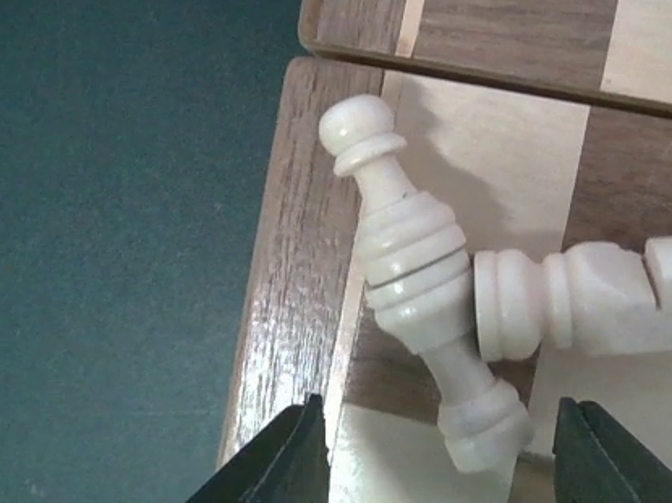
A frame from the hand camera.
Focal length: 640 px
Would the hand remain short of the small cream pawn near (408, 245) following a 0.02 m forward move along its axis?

no

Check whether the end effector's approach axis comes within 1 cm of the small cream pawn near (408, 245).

no

